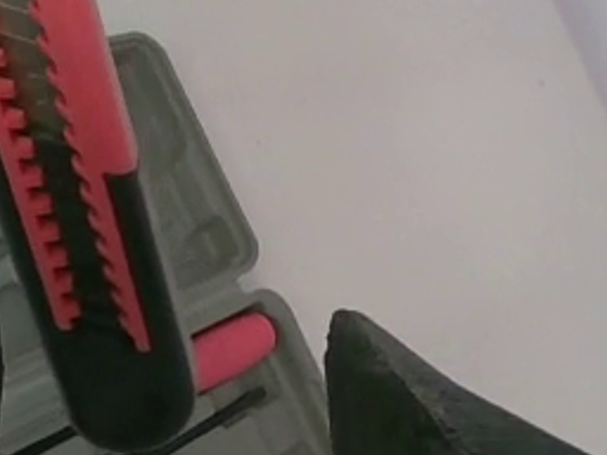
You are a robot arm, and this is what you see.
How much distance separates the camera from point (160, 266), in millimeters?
approx. 155mm
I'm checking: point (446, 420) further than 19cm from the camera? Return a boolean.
false
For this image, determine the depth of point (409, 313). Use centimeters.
approx. 50.7cm
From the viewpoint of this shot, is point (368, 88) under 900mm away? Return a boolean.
true
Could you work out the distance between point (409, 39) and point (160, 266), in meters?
approx. 0.469m
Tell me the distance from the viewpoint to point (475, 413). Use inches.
approx. 4.1in
